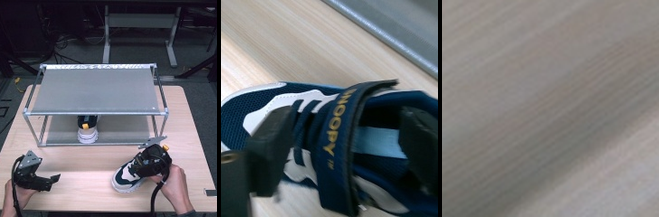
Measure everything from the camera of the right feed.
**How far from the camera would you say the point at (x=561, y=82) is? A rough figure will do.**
18cm

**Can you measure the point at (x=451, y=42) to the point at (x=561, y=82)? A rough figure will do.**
5cm

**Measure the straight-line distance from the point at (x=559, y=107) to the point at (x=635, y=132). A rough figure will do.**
3cm

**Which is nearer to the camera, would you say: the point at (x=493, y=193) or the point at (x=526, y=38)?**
the point at (x=493, y=193)

